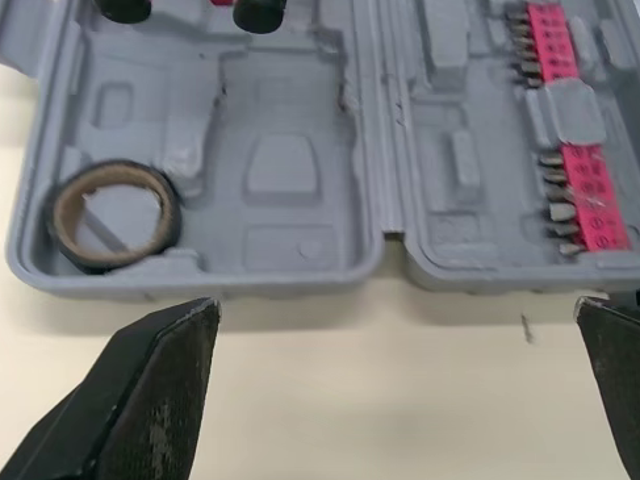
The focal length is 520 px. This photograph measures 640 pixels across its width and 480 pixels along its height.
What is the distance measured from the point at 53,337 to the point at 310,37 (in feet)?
0.517

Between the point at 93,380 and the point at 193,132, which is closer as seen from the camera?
the point at 93,380

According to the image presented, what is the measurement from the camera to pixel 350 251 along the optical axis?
0.611 ft

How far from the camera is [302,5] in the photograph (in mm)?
238

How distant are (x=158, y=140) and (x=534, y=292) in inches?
6.07

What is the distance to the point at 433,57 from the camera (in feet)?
0.709

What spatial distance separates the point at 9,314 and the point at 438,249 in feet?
0.483

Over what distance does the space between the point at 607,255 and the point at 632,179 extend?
0.057 metres

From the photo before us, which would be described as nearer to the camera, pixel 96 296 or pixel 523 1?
pixel 96 296

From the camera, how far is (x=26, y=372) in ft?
0.565

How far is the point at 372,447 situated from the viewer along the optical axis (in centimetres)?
16.5

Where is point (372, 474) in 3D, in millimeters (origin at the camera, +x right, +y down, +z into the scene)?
(17, 75, 162)

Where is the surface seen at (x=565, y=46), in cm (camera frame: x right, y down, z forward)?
(10.7, -8.4, 22.2)

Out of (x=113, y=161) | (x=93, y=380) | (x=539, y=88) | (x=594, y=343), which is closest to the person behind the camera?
(x=93, y=380)

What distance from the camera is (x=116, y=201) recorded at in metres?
0.187

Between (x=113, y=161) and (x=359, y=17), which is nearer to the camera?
(x=113, y=161)

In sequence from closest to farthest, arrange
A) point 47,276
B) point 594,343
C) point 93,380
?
point 93,380 < point 594,343 < point 47,276

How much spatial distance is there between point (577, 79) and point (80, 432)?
22.3 centimetres

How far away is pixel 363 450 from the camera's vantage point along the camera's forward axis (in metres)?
0.165

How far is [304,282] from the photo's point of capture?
167 millimetres

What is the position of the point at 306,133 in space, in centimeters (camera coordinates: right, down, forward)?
(-0.5, -4.3, 21.2)

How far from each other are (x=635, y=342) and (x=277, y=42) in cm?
19.5

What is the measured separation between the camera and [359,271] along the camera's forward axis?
0.551 feet
